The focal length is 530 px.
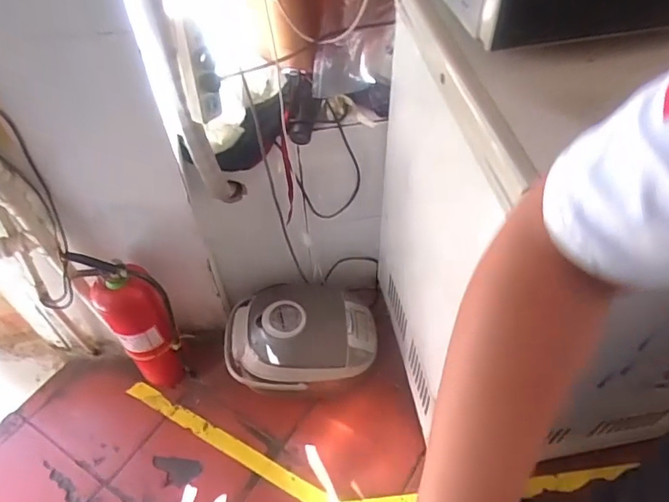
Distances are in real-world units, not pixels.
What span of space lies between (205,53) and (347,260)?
0.746 m

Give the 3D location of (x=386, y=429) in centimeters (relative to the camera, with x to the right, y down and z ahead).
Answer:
(13.4, 46.2, 136.7)

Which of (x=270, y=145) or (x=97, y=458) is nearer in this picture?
(x=270, y=145)

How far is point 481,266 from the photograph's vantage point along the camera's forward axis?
368 millimetres

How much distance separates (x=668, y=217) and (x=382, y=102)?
0.976 metres

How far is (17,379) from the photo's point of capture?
4.916 ft

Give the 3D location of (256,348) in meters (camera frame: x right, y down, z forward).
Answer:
(-0.191, 0.240, 1.298)

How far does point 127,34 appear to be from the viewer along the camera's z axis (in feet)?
2.784

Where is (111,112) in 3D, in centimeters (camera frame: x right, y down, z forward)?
(-41.2, -25.7, 97.9)

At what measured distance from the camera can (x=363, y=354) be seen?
4.331 ft

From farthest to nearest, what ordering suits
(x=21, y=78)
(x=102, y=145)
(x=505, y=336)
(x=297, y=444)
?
(x=297, y=444)
(x=102, y=145)
(x=21, y=78)
(x=505, y=336)

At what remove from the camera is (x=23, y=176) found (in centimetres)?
101.6

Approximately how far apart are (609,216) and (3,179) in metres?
1.036

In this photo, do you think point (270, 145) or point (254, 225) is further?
point (254, 225)

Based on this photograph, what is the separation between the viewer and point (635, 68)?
696 millimetres

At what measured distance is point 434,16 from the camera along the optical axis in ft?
2.233

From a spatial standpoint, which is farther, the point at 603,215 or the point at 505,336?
the point at 505,336

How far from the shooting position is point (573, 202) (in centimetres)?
30.9

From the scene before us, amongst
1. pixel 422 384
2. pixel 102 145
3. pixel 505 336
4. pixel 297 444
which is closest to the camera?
pixel 505 336

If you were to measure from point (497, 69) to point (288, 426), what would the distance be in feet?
3.399

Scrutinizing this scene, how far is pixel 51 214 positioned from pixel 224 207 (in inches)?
14.45

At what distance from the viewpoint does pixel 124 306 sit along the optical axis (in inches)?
46.75

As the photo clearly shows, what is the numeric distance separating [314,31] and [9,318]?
44.23 inches
